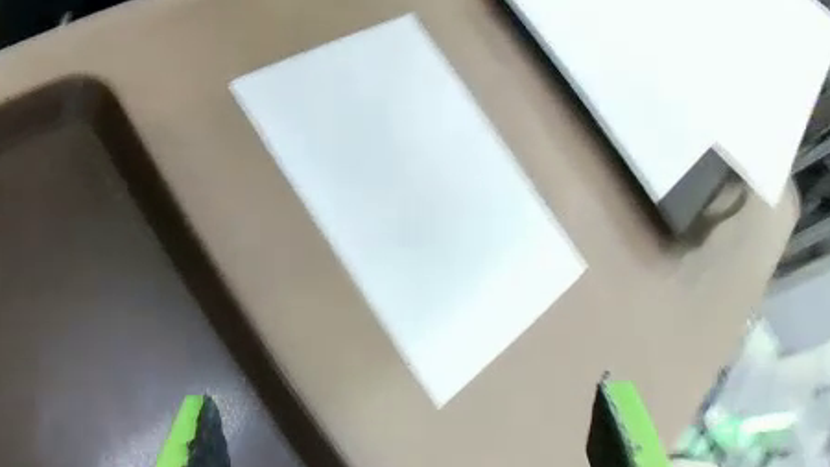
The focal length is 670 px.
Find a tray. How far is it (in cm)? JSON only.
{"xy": [6, 368], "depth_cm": 35.0}
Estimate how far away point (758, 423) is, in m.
0.820
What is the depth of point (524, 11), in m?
0.708
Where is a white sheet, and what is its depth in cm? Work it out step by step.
Pixel: (456, 253)
Edge pixels: (319, 49), (513, 340)
Apparent span = √((513 − 319)² + (340 − 49)²) = 350 px
Actual span ≈ 29.8 cm
Distance = focal length × actual span ÷ apparent span = 670 × 29.8 ÷ 350 = 57.0 cm
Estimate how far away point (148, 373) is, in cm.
39.2
